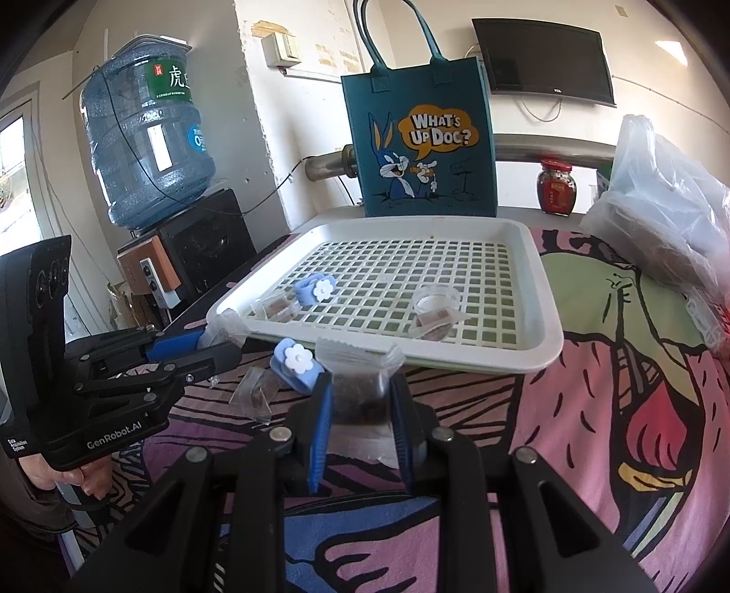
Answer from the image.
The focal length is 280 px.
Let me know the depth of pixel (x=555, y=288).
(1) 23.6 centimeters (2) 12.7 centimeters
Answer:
1
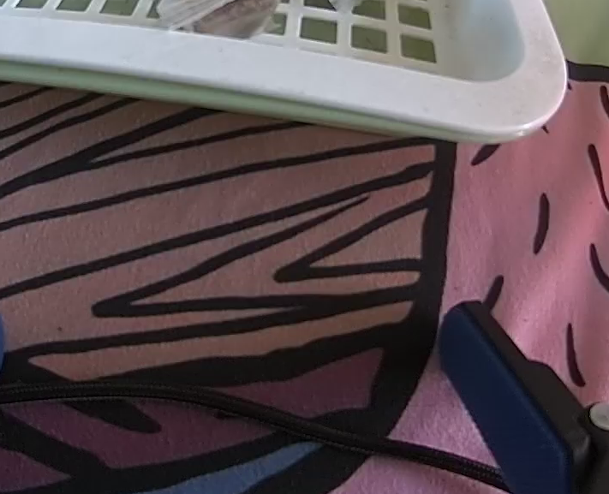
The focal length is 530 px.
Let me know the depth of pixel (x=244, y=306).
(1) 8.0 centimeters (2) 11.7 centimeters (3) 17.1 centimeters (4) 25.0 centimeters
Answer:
2
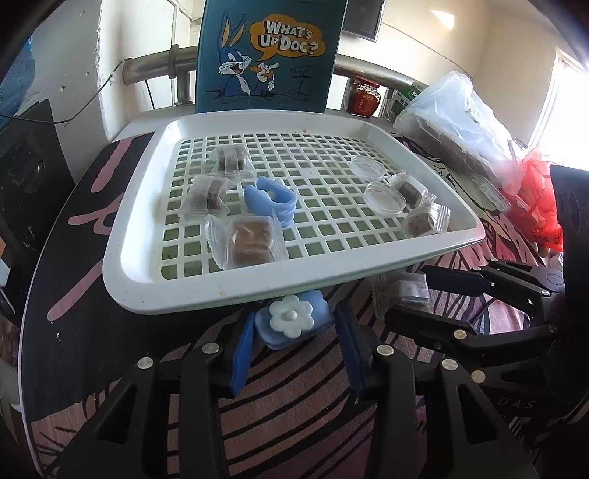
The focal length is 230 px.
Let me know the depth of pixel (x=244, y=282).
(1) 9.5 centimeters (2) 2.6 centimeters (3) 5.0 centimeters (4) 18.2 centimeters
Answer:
1
